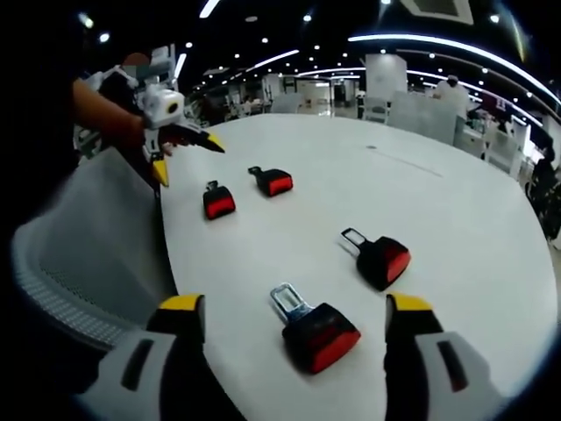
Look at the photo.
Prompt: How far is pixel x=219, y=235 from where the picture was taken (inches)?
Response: Roughly 9.9 inches.

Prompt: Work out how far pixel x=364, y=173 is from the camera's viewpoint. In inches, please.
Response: Roughly 14.9 inches.

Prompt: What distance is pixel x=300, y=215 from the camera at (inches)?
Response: Roughly 10.8 inches.

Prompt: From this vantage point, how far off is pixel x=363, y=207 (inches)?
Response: Roughly 10.9 inches.

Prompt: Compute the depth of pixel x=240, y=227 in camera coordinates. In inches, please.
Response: Roughly 10.3 inches.

